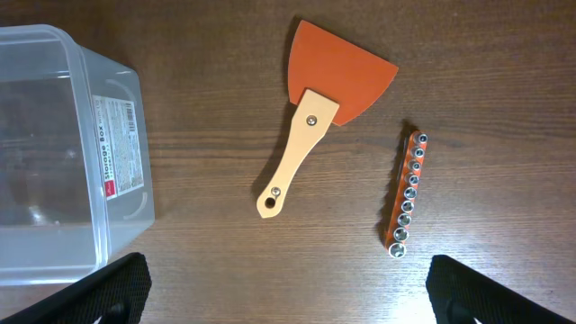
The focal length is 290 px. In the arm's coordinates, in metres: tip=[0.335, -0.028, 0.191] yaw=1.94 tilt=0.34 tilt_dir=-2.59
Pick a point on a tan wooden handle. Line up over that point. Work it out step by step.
Tan wooden handle: at (317, 109)
Where the gripper would land: (298, 176)
Error right in the picture ~ 0.017 m
Error up in the picture ~ 0.066 m
Picture right, in the arm's axes = (cos(yaw), sin(yaw)) = (cos(1.94), sin(1.94)) = (-0.361, 0.933)
Picture up, in the arm's axes = (-sin(yaw), cos(yaw)) = (-0.933, -0.361)
Move = error right * picture right + error up * picture up = 0.017 * (-0.361, 0.933) + 0.066 * (-0.933, -0.361) = (-0.068, -0.008) m
Goal = tip + move = (0.335, -0.028) + (-0.068, -0.008) = (0.267, -0.036) m
Length of the move = sqrt((-0.068)**2 + (-0.008)**2) = 0.068 m
Lined up already (within 0.02 m)? 0.068 >= 0.02, so no
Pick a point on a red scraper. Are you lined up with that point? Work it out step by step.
Red scraper: at (340, 76)
Where the gripper would land: (298, 176)
Error right in the picture ~ 0.038 m
Error up in the picture ~ 0.096 m
Picture right, in the arm's axes = (cos(yaw), sin(yaw)) = (cos(1.94), sin(1.94)) = (-0.361, 0.933)
Picture up, in the arm's axes = (-sin(yaw), cos(yaw)) = (-0.933, -0.361)
Move = error right * picture right + error up * picture up = 0.038 * (-0.361, 0.933) + 0.096 * (-0.933, -0.361) = (-0.103, 0.001) m
Goal = tip + move = (0.335, -0.028) + (-0.103, 0.001) = (0.232, -0.027) m
Length of the move = sqrt((-0.103)**2 + 0.001**2) = 0.103 m
Lined up (within 0.02 m)? 0.103 >= 0.02, so no
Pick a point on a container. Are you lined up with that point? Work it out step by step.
Container: at (76, 202)
Where the gripper would land: (298, 176)
Error right in the picture ~ -0.243 m
Error up in the picture ~ -0.032 m
Picture right, in the arm's axes = (cos(yaw), sin(yaw)) = (cos(1.94), sin(1.94)) = (-0.361, 0.933)
Picture up, in the arm's axes = (-sin(yaw), cos(yaw)) = (-0.933, -0.361)
Move = error right * picture right + error up * picture up = -0.243 * (-0.361, 0.933) + (-0.032) * (-0.933, -0.361) = (0.118, -0.215) m
Goal = tip + move = (0.335, -0.028) + (0.118, -0.215) = (0.453, -0.243) m
Length of the move = sqrt(0.118**2 + (-0.215)**2) = 0.245 m
Lined up (within 0.02 m)? 0.245 >= 0.02, so no
